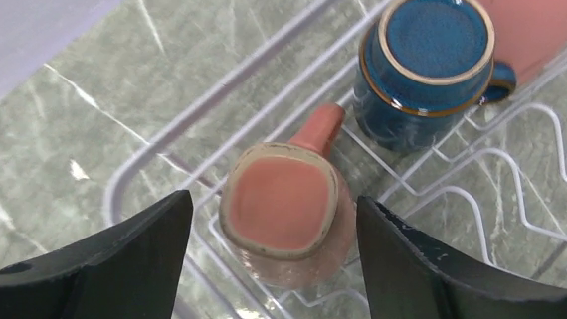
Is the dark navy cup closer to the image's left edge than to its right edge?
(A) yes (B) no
(B) no
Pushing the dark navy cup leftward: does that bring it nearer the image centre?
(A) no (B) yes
(B) yes
